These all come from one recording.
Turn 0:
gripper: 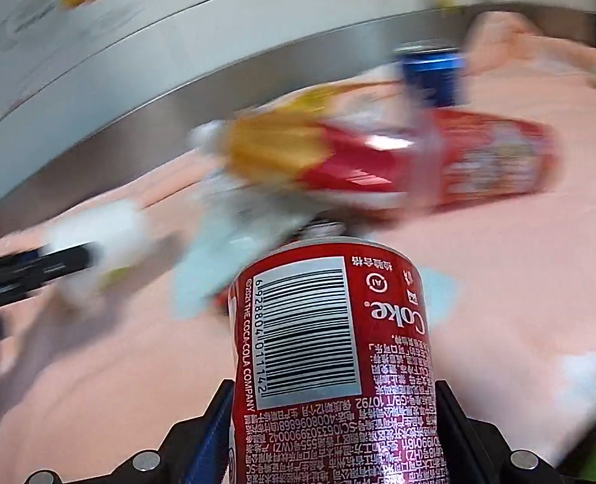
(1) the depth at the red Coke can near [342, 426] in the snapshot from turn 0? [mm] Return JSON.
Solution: {"answer_mm": 75}
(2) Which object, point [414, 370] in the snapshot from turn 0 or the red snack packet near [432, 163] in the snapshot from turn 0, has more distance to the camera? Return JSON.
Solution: {"answer": "red snack packet near [432, 163] in the snapshot from turn 0"}
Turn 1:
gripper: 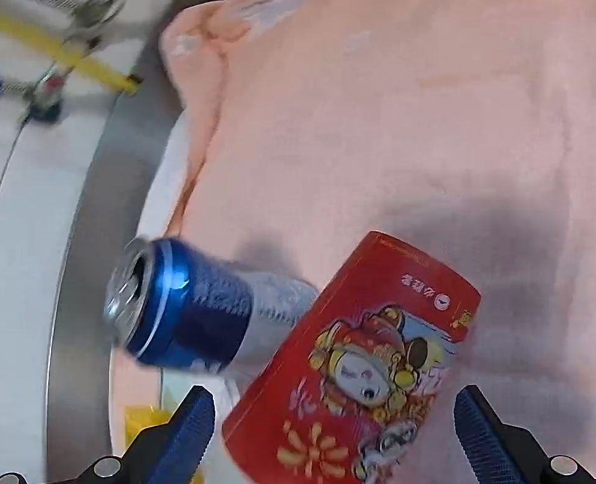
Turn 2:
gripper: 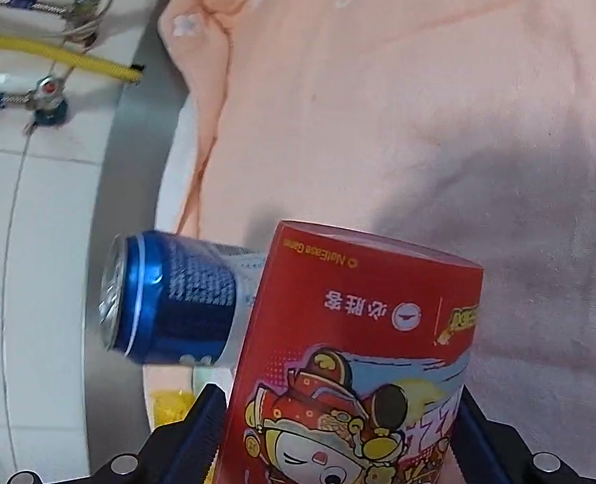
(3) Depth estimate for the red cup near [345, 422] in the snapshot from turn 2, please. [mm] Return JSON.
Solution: {"answer_mm": 73}
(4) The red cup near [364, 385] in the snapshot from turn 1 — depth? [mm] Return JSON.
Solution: {"answer_mm": 120}
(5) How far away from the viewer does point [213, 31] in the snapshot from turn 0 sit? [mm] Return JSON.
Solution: {"answer_mm": 479}
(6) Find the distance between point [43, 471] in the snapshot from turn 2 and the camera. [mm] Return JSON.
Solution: {"answer_mm": 337}
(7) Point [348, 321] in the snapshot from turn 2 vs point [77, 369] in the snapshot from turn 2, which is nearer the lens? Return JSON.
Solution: {"answer": "point [348, 321] in the snapshot from turn 2"}
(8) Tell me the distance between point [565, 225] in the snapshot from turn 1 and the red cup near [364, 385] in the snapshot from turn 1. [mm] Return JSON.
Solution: {"answer_mm": 109}
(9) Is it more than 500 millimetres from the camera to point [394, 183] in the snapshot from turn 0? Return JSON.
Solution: {"answer": false}
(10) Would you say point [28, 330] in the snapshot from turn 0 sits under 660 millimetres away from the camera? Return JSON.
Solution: {"answer": true}
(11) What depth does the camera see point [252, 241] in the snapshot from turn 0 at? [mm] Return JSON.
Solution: {"answer_mm": 331}
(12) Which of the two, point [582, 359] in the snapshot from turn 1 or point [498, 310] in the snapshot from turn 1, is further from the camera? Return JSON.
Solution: {"answer": "point [498, 310] in the snapshot from turn 1"}
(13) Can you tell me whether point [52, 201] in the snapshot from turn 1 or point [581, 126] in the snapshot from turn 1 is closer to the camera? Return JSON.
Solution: {"answer": "point [581, 126] in the snapshot from turn 1"}
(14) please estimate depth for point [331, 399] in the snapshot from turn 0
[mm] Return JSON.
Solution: {"answer_mm": 79}
